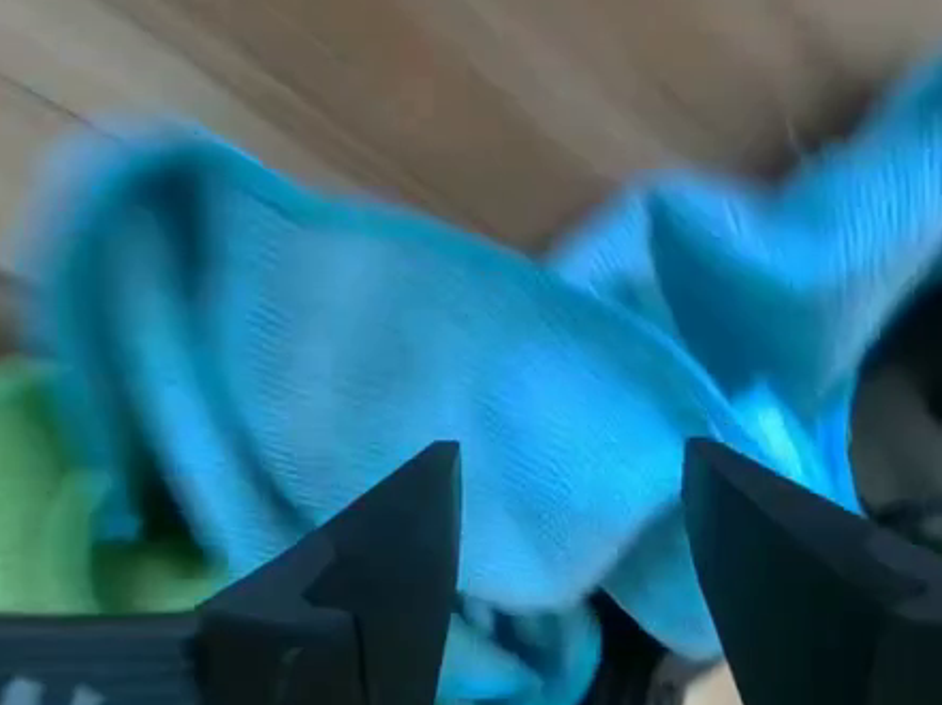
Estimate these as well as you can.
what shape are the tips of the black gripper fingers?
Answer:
they're angular and wedge-like, coming to a blunt point at the top.
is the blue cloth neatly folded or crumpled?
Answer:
it's crumpled, with loose folds and bends.
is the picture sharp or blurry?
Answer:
it's pretty blurry, especially toward the left side and the background.
How far off are the gripper fingertips from the blue towel at (458, 370)? Report lengths in millimeters. Roughly is fine.
Answer:
42 mm
